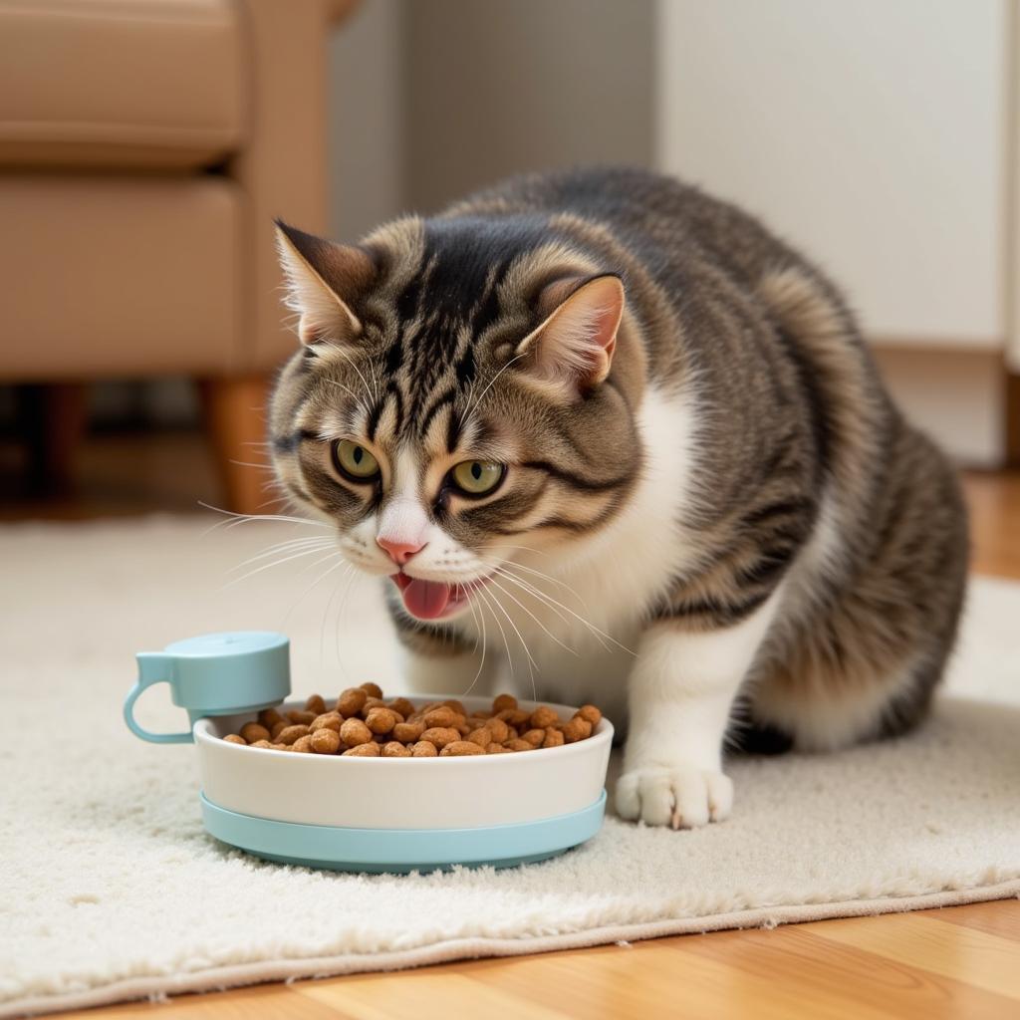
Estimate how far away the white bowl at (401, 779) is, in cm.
98.0
